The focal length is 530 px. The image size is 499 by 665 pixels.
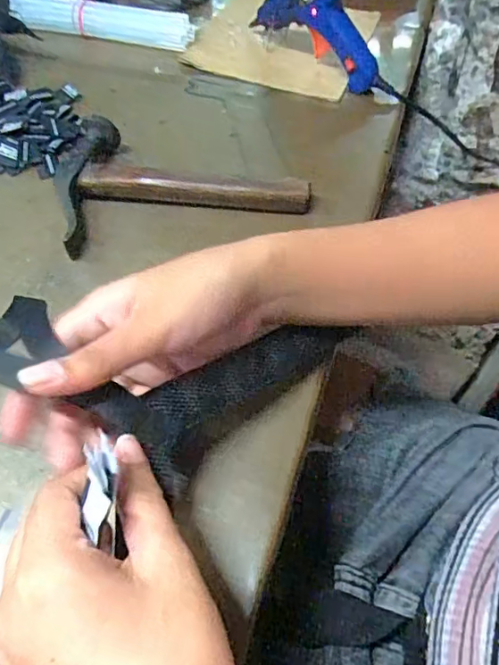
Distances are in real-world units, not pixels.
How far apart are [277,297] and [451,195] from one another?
38.9 cm

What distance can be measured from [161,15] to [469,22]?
28.8cm

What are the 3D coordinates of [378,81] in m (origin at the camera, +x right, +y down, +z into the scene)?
(0.111, -0.218, 0.454)

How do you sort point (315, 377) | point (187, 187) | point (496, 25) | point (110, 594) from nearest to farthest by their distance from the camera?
point (110, 594) < point (315, 377) < point (187, 187) < point (496, 25)

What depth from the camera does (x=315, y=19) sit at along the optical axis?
1.485 feet

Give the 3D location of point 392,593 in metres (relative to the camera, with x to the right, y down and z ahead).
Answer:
(0.096, 0.175, 0.375)

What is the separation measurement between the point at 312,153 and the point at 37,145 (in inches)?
8.93

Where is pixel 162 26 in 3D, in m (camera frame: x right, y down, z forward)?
(-0.085, -0.298, 0.499)

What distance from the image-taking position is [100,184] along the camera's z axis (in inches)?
15.10

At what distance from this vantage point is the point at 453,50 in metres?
0.52

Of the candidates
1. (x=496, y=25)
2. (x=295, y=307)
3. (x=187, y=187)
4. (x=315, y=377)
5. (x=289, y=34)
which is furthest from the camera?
(x=289, y=34)

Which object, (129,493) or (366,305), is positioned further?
(366,305)

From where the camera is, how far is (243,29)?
52.3cm

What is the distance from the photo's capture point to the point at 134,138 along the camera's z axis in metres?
0.44

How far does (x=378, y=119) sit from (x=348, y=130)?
1.08 inches

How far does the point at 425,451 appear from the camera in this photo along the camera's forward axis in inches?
17.29

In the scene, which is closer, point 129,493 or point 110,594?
point 110,594

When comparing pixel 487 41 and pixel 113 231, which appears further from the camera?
pixel 487 41

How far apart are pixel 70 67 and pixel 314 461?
43.3 cm

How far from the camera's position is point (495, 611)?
0.679 feet

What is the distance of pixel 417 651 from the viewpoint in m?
0.36

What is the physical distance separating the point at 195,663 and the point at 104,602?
3.3 centimetres

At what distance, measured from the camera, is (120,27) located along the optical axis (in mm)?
505
